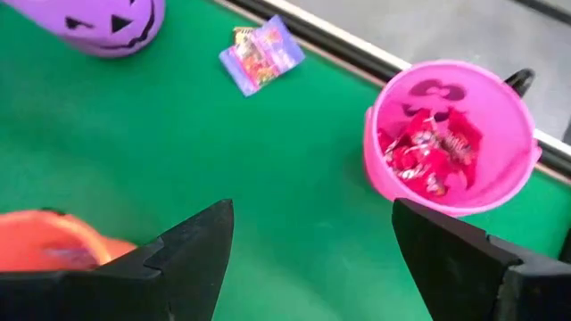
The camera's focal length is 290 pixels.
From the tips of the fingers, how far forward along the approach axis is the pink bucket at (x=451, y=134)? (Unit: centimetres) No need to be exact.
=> 22 cm
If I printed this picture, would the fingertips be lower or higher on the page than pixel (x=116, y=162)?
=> lower
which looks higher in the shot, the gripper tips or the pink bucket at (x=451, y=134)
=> the pink bucket at (x=451, y=134)
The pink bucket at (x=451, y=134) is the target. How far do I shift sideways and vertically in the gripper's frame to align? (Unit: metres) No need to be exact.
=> 0.17 m right, then 0.03 m down
